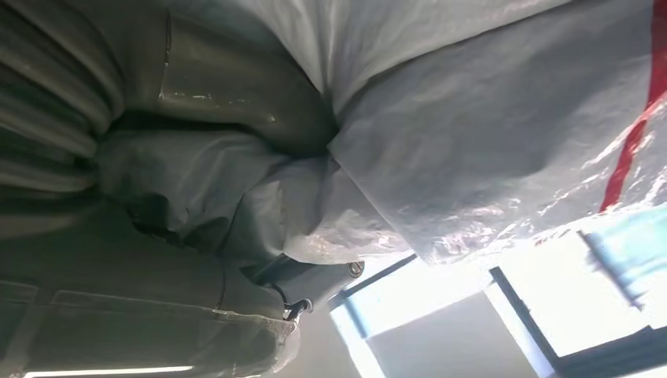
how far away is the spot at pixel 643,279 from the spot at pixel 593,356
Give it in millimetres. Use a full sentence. The 3D distance between the spot at pixel 593,356 and the spot at pixel 643,279 comes to 536 mm.
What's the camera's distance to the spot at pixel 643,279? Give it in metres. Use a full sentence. The camera is separated from the spot at pixel 643,279 by 1.952 m.
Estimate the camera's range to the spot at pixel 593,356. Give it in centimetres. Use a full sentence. The depth of the spot at pixel 593,356 is 197.3 cm.
